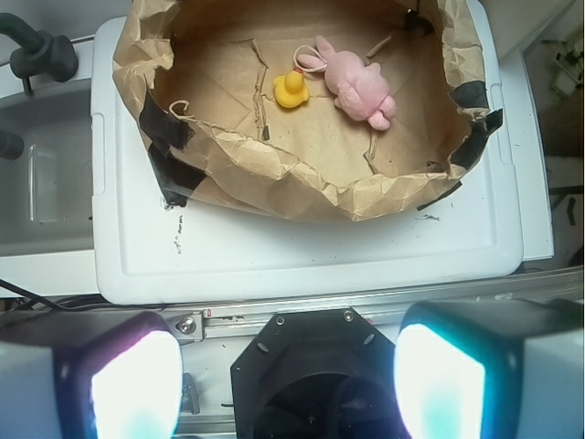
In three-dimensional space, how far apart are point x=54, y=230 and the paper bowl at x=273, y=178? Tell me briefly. 0.258 m or so.
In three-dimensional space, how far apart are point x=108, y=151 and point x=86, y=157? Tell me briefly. 0.029 m or so.
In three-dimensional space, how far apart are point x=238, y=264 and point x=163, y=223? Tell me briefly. 0.082 m or so.
